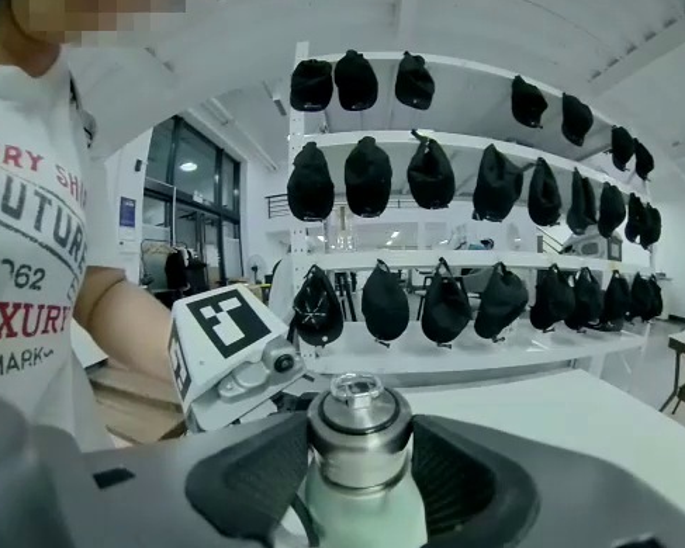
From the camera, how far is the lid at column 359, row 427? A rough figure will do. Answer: 9 cm
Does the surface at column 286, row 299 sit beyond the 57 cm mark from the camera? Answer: yes
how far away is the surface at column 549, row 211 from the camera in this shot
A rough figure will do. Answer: 56 cm
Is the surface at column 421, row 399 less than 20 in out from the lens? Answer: yes
